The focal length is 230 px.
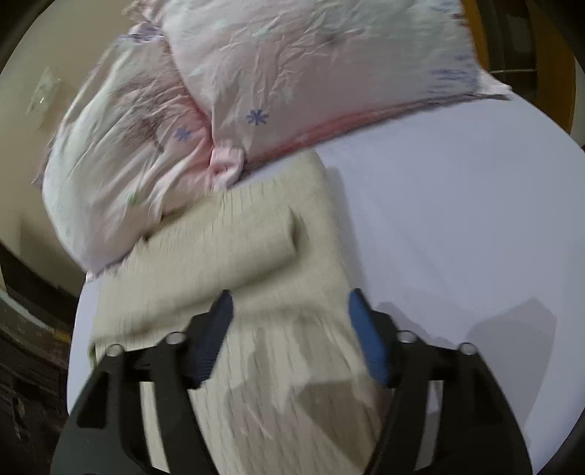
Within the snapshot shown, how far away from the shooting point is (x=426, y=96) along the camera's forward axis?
163mm

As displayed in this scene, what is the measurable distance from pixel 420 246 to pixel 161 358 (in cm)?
15.1

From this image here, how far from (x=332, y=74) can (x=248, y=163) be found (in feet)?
0.430

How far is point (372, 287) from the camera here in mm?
130

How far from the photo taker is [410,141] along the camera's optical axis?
183 mm

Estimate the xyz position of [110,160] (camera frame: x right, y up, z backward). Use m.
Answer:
(-0.228, 0.101, -0.204)

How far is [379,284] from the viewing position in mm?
128

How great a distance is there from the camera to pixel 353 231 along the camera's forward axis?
15.9 centimetres

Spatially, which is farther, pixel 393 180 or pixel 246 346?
pixel 393 180

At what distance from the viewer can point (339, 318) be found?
0.404 ft

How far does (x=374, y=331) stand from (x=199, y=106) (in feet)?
0.867

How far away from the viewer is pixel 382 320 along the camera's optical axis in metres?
0.083

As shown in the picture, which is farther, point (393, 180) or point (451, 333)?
point (393, 180)

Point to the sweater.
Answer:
[256,263]

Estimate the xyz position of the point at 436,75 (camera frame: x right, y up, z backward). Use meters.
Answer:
(0.145, 0.164, -0.140)

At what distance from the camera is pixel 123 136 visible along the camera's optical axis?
195 mm

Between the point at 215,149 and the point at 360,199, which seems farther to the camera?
the point at 215,149

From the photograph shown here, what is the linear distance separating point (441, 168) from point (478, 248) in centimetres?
8.3
